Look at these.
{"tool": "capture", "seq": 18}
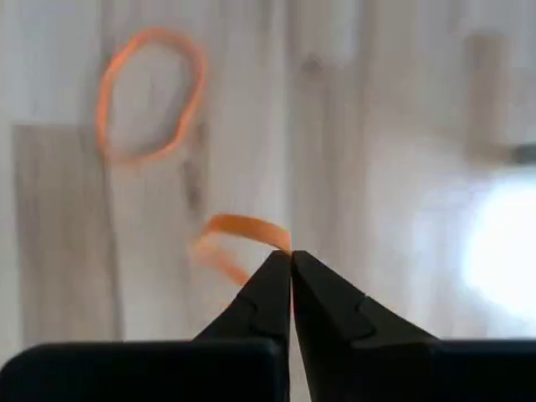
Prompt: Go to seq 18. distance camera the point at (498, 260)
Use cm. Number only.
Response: 28.0

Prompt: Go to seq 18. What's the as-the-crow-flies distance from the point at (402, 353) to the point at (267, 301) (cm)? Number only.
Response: 3.4

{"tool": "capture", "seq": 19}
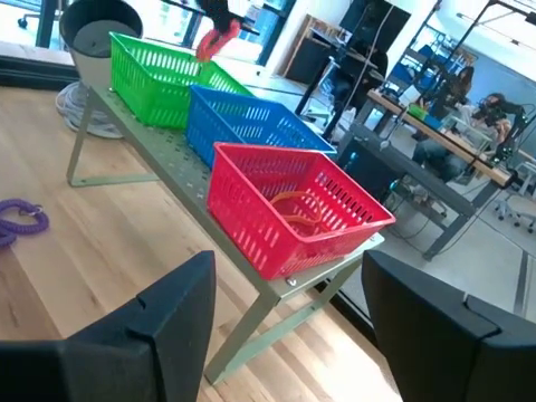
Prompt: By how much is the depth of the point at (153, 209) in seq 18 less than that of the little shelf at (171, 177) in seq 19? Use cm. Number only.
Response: 14.8

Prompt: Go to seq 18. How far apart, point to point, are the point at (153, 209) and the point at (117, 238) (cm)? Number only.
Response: 2.3

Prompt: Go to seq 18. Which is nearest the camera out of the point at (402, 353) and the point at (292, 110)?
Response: point at (402, 353)

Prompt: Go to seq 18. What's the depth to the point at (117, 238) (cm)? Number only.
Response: 18.1

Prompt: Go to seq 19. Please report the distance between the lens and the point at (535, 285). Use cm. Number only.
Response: 337.9

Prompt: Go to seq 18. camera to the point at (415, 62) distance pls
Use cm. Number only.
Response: 24.3

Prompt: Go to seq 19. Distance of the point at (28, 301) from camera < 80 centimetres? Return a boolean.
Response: true

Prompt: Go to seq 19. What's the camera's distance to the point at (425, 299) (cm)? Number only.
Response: 7.3

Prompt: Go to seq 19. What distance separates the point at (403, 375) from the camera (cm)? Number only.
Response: 8.3

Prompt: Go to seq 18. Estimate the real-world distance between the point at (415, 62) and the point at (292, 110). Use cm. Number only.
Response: 9.9

